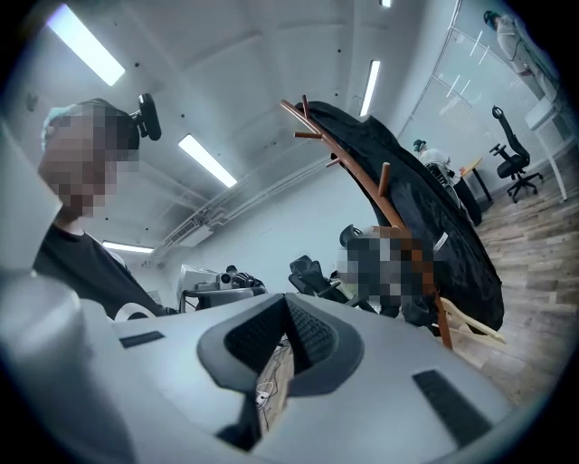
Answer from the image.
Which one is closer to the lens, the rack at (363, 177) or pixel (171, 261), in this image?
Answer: the rack at (363, 177)
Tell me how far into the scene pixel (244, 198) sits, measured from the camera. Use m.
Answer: 3.380 m
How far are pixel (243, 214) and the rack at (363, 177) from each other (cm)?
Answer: 354.5 cm
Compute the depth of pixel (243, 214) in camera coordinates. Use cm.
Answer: 360.0 cm
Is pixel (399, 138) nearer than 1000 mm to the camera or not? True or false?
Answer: false
